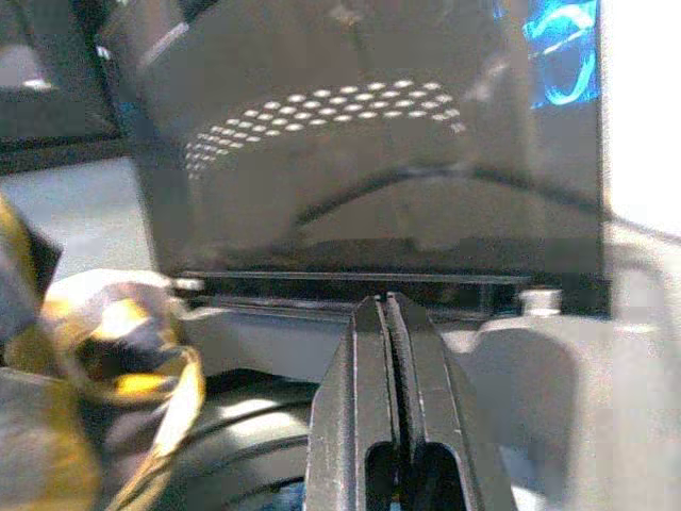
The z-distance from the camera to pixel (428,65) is 266 millimetres.
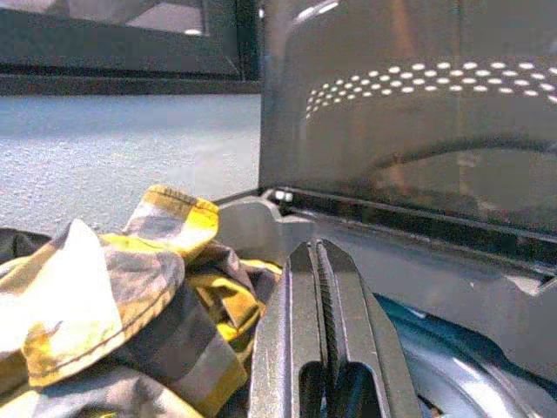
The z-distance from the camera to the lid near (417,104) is 341 millimetres.
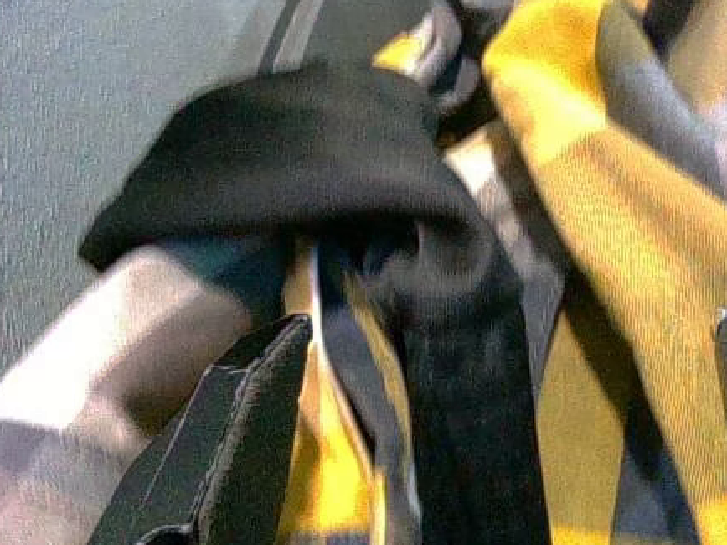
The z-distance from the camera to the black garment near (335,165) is 123 millimetres.
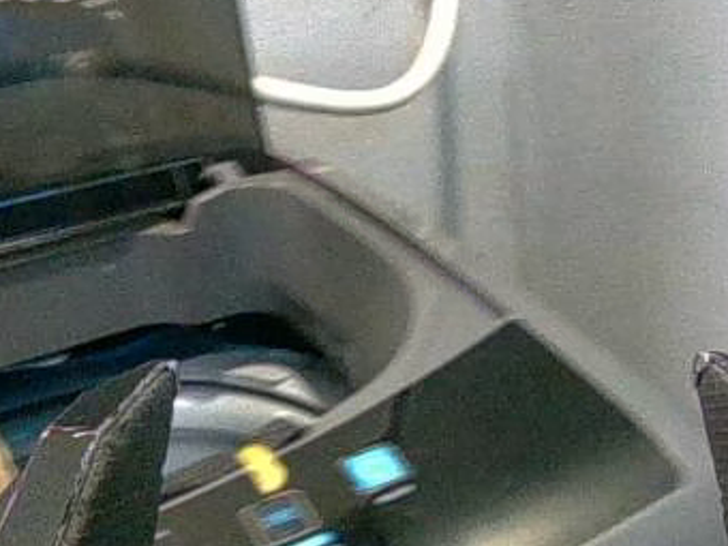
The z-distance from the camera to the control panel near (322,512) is 277 millimetres.
